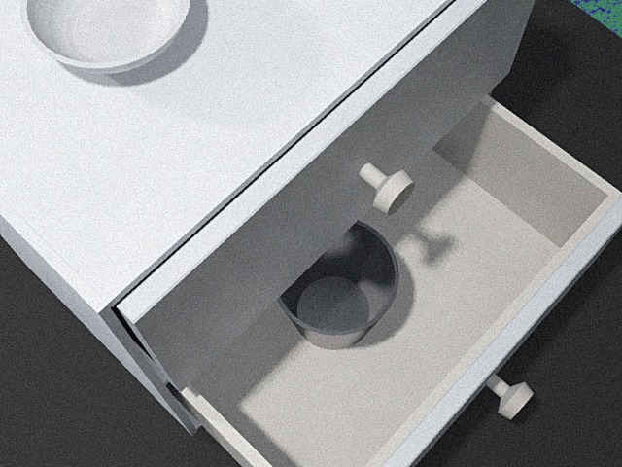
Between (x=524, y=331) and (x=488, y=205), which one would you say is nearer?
(x=524, y=331)

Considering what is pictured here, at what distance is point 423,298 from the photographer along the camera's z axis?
64.1 centimetres

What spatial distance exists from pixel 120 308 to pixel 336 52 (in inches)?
6.55

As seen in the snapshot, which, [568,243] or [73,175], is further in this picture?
[568,243]

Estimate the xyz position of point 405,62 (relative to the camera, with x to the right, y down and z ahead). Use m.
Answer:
(0.049, -0.088, 0.411)

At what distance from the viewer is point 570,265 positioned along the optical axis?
51.3 centimetres

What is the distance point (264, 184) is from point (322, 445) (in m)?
0.280

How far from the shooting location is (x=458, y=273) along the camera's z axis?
650 millimetres

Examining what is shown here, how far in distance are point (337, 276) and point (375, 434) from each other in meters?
0.128

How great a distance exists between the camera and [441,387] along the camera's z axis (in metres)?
0.506

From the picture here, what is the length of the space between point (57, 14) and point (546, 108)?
46.9cm

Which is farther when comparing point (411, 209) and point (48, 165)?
point (411, 209)

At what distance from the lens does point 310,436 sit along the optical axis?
0.597 meters

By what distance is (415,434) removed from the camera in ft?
1.540

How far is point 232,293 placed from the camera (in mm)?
427

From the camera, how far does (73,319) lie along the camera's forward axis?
64.6 cm

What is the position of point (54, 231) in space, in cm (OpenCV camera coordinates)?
(-11.7, -0.1, 36.5)
